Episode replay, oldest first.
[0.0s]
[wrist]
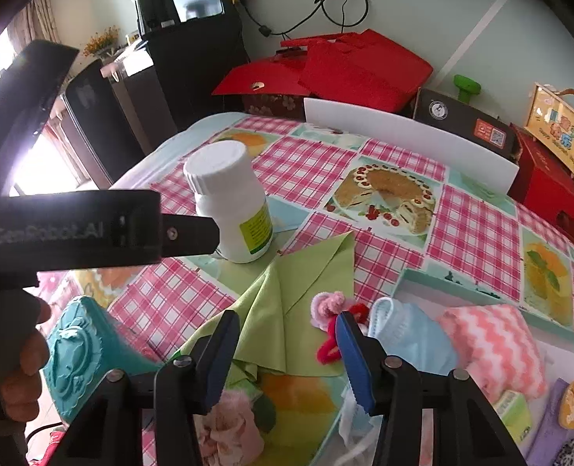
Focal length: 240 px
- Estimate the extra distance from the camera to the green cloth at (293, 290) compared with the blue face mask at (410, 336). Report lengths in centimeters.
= 7.7
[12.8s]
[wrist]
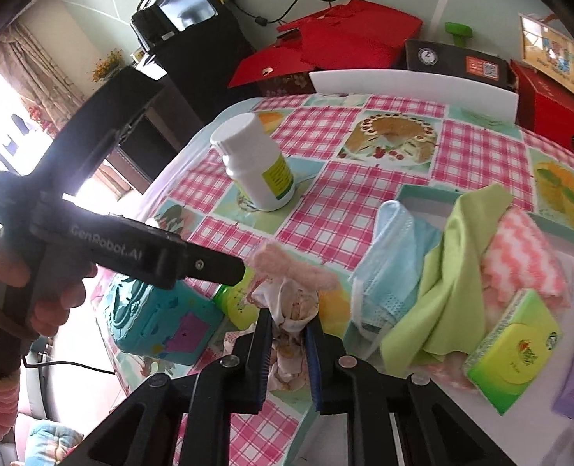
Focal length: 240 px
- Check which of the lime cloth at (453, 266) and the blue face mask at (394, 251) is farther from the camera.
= blue face mask
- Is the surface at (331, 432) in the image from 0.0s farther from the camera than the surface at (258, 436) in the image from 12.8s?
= nope
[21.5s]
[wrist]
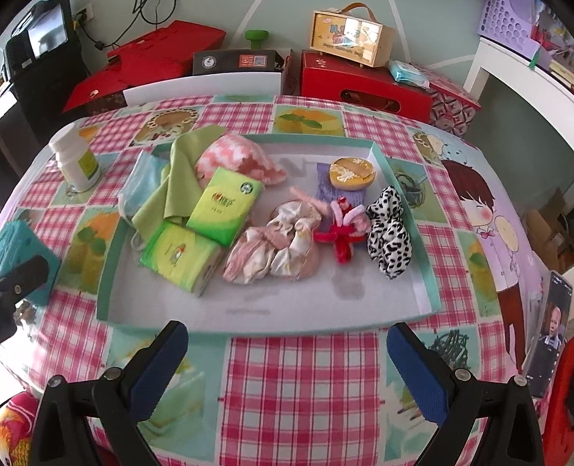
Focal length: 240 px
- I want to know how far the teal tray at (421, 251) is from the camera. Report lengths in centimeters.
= 19.6
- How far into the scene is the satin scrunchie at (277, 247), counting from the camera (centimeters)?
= 19.2
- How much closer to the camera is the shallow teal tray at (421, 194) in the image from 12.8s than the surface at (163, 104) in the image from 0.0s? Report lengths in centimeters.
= 40.0
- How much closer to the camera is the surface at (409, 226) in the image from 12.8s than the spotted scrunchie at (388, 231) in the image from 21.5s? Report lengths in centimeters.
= 3.8
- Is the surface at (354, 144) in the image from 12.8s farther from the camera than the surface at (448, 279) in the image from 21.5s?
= yep
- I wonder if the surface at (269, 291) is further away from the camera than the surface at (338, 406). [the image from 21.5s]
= yep
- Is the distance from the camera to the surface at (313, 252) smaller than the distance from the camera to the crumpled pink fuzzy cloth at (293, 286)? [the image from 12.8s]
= nope
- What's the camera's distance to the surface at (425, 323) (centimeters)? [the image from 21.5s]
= 18.2
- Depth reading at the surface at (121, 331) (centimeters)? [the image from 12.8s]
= 13.6
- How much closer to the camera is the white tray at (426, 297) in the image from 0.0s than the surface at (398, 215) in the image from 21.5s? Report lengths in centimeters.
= 4.7
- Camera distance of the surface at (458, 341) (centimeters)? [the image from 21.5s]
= 16.8
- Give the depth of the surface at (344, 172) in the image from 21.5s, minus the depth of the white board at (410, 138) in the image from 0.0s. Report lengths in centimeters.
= -9.2
